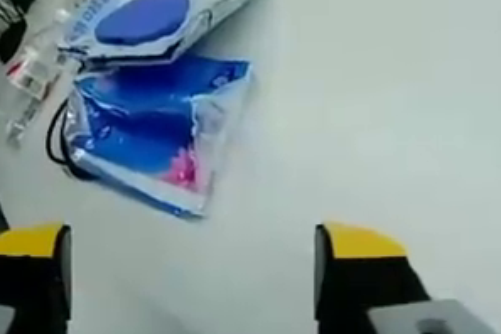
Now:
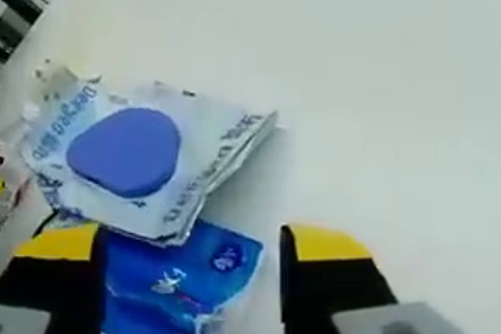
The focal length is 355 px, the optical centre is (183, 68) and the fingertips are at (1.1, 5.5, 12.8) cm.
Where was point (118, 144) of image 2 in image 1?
[138, 13]
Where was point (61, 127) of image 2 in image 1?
[90, 15]
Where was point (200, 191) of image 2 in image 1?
[200, 21]
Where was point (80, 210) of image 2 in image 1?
[104, 55]
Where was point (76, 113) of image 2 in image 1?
[103, 5]
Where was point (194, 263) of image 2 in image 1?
[197, 86]
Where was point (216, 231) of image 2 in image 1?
[215, 64]
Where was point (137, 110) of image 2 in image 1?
out of view
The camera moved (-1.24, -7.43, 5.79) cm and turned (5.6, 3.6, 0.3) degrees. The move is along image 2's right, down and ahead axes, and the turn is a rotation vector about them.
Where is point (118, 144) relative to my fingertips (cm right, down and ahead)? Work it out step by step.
Same point in image 1: (138, 13)
Lens distortion: small
Without the rotation = (138, 13) rotated by (-5.6, -3.6, -0.3) degrees = (115, 48)
Shift in y = 48 - 144 = -96 px
Pixels from centre = 48 - 68 = -20 px
Depth = (focal length * move down - pixels from centre * move ahead) / shift = (355 * (-7.43) - (-20) * 5.79) / (-96) = (-2637.65 - (-115.8)) / (-96) = -2521.85 / (-96) = 26.3 cm
Right of the camera = (x - centre x) * depth / focal length = (118 - 183) * 26.3 / 355 = -4.8 cm
Down from the camera = (y - centre y) * depth / focal length = (144 - 68) * 26.3 / 355 = 5.6 cm
Offset = (right, down, depth) - fingertips = (-4.8, 5.6, 26.3) - (1.1, 5.5, 12.8) = (-5.9, 0.1, 13.5) cm
Between the fingers? no
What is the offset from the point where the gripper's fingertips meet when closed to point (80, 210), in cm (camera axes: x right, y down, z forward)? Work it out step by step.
Same point in image 1: (104, 55)
Lens distortion: too large to triangulate
Estimated depth ≈ 20.9 cm
Right of the camera ≈ -6.7 cm
Down from the camera ≈ 9.1 cm
Offset = (right, down, depth) - fingertips = (-6.7, 9.1, 20.9) - (1.1, 5.5, 12.8) = (-7.8, 3.6, 8.1) cm
Between the fingers? no
